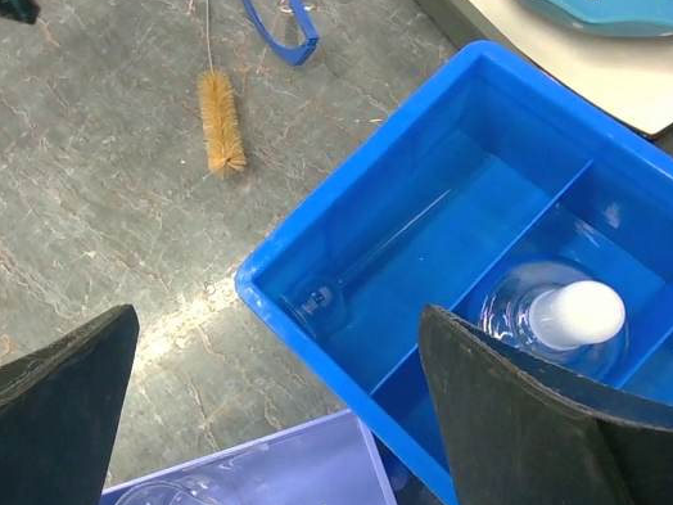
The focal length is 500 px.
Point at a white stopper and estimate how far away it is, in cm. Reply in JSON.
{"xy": [555, 320], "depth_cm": 22.1}
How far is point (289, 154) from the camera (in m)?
0.370
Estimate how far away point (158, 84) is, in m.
0.406
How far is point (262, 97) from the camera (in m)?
0.388
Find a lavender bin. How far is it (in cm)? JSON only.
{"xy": [317, 488], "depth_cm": 29.9}
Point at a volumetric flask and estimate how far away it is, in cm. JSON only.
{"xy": [382, 252], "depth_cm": 33.3}
